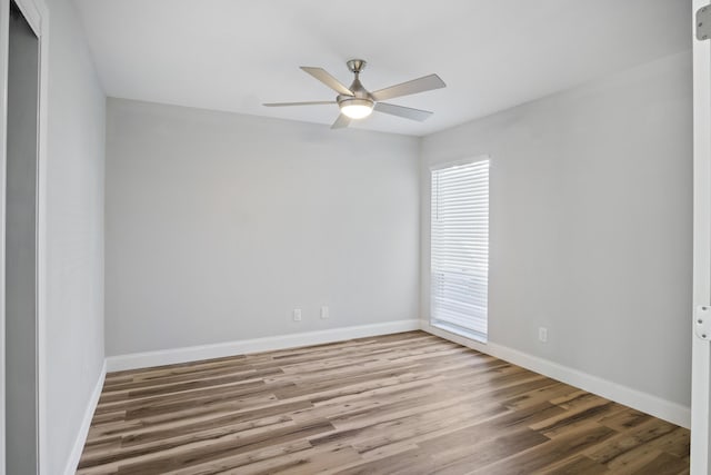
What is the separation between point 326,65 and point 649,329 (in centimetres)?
303

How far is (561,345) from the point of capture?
11.5 ft

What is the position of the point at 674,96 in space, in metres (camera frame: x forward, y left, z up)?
(2.73, -2.17, 0.96)

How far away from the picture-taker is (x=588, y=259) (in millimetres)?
3295

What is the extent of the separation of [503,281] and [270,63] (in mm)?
2978

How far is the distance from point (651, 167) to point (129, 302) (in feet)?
14.7

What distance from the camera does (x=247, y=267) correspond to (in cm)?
429

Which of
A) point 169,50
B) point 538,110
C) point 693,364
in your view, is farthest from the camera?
point 538,110

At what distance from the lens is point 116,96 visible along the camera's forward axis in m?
3.68

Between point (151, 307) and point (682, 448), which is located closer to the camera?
point (682, 448)

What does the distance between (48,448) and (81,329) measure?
967 millimetres

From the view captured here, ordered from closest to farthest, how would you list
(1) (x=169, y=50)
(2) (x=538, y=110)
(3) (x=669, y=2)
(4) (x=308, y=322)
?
(3) (x=669, y=2) < (1) (x=169, y=50) < (2) (x=538, y=110) < (4) (x=308, y=322)

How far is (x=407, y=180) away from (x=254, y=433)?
3.57 metres

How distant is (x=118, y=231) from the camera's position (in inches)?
147

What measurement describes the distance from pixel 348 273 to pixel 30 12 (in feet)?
12.4

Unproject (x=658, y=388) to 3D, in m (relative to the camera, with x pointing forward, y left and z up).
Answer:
(2.84, -2.14, -1.07)

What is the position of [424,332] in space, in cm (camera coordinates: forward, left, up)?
(521, -90, -122)

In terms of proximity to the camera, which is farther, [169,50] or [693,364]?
[169,50]

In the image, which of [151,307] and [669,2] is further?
[151,307]

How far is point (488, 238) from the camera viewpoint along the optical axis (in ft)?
14.1

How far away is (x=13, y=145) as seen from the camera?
4.94 feet

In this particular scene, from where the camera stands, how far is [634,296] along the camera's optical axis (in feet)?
9.78

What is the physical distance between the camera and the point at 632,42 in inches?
102
